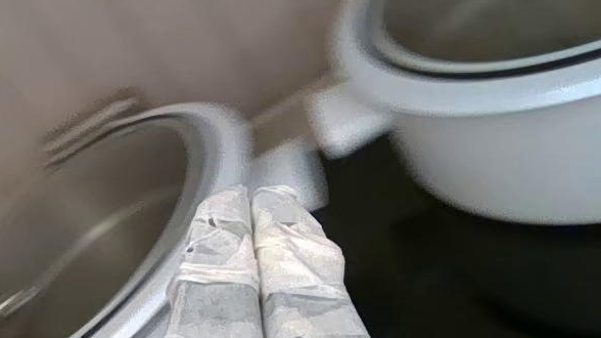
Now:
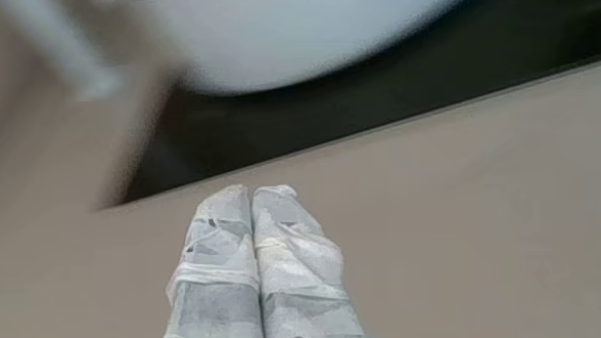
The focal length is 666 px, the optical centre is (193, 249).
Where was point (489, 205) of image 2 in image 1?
out of view
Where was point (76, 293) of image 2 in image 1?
out of view
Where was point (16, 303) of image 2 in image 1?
out of view
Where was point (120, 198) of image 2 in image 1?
out of view
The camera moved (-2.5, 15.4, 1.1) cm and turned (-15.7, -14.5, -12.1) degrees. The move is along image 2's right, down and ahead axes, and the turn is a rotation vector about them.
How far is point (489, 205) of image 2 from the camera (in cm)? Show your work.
Same point in image 1: out of view, so can't triangulate
Depth by eye ≈ 30.9 cm
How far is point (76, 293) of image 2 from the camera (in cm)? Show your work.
Same point in image 1: out of view, so can't triangulate
Depth by eye ≈ 46.7 cm
